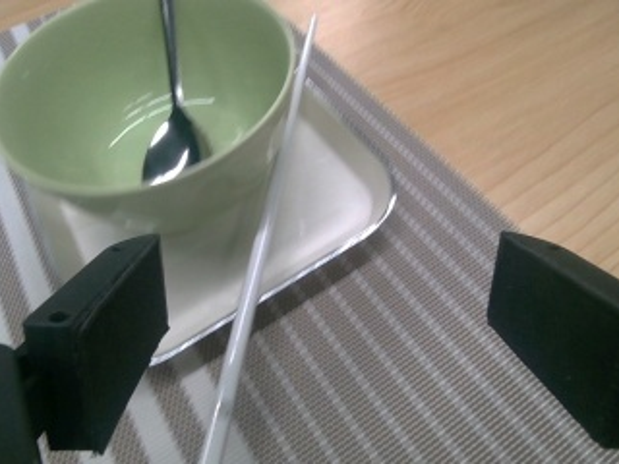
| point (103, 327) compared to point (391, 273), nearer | Point (103, 327) |
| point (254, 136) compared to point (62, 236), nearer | Point (254, 136) |
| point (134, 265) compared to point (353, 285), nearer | Point (134, 265) |
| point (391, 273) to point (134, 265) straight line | 13.3 centimetres |
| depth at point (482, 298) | 18.5 centimetres |
